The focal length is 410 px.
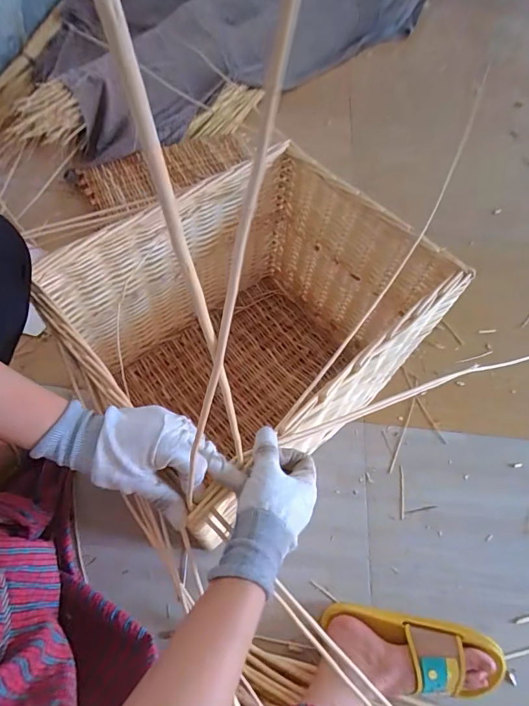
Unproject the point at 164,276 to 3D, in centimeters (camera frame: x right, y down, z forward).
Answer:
(-18.3, -13.9, 74.4)

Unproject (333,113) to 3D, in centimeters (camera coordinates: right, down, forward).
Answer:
(22.9, -79.3, 135.3)

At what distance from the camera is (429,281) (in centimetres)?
65.8

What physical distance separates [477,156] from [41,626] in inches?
59.63

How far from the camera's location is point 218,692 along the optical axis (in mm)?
266

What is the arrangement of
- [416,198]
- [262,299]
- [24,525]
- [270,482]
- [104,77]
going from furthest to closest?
[416,198], [104,77], [262,299], [24,525], [270,482]

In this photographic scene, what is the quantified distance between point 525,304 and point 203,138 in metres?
1.013

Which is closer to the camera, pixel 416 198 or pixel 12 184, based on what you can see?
pixel 12 184

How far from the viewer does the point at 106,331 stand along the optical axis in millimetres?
727

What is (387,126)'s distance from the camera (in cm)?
134.2

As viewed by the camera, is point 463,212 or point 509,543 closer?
point 509,543

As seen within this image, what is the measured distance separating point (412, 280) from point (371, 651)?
56.0 centimetres

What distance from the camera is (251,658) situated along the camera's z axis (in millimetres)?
592

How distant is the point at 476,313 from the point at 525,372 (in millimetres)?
180

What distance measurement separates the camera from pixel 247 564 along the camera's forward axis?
32.4cm

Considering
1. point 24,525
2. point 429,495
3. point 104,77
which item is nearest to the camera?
point 24,525

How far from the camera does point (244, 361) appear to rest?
0.886 metres

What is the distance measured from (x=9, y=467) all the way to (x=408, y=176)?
1.368 metres

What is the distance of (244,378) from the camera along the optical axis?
86.6cm

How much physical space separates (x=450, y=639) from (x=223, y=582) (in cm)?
43.7

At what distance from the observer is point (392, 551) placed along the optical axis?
2.357ft

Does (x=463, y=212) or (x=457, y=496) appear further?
(x=463, y=212)

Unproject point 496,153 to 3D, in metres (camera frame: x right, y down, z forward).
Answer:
(0.742, -0.638, 1.304)
